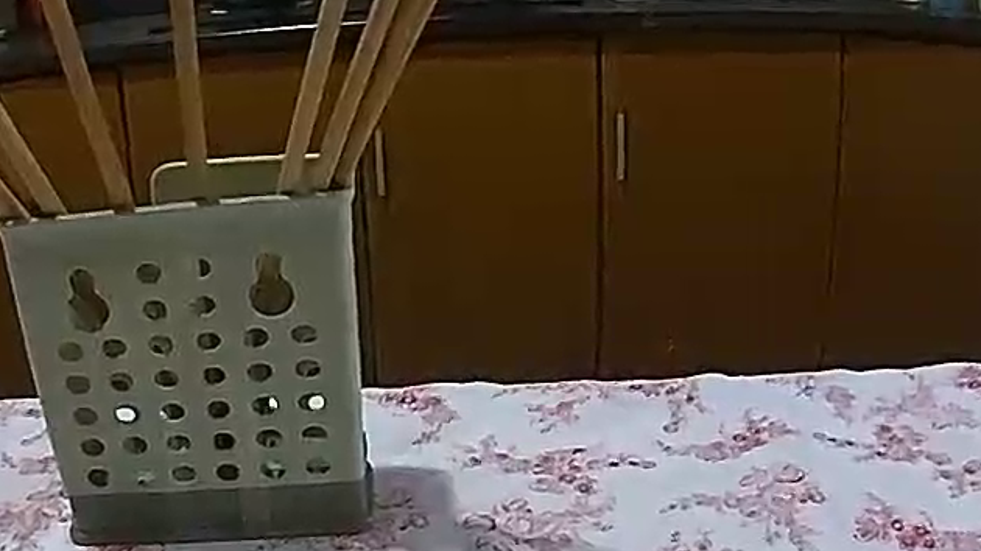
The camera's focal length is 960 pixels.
Which way should the camera pan to push the basket @ (196, 368) further from the centre of the view, left or right? Answer: Right.
If the basket @ (196, 368) were pushed sideways toward the image's middle, would it go left or right? Answer: Right.
